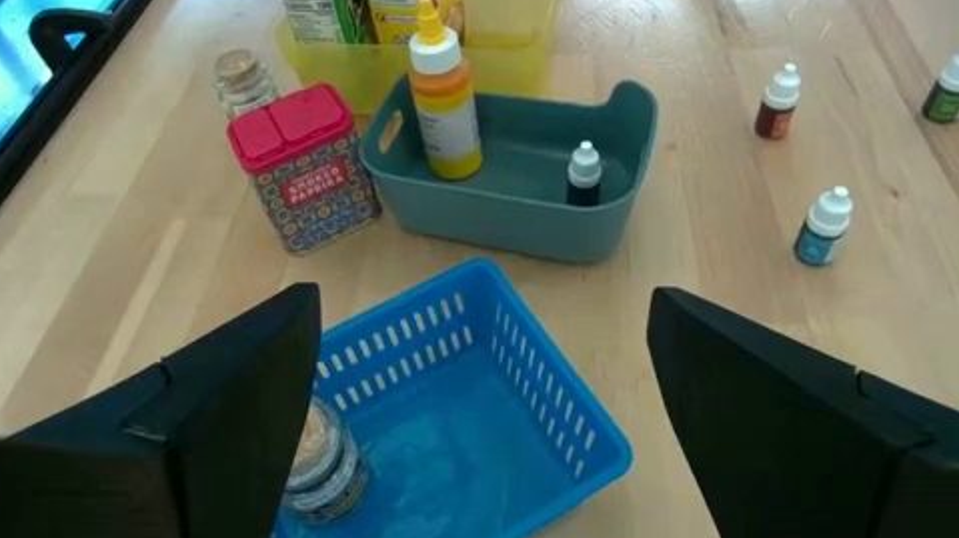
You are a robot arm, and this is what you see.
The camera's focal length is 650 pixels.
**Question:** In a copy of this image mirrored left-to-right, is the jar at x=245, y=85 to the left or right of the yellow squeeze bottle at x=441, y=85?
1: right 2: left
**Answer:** 1

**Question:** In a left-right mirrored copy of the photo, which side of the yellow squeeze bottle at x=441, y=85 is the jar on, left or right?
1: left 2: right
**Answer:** 2

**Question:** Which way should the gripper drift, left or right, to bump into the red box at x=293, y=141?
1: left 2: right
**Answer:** 1

